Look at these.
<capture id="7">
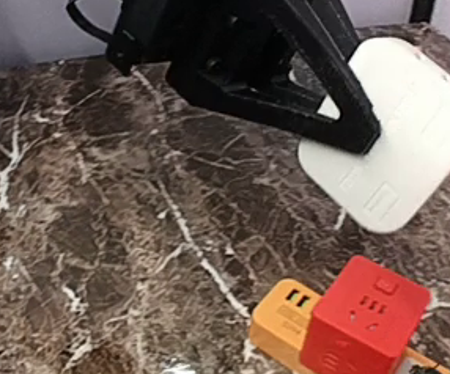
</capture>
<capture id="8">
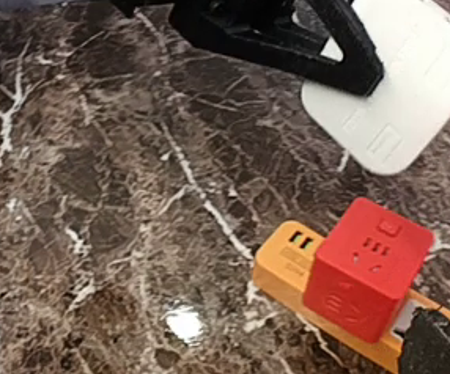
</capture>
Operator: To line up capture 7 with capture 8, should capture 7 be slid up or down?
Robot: up
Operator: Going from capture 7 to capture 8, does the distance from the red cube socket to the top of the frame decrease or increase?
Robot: decrease
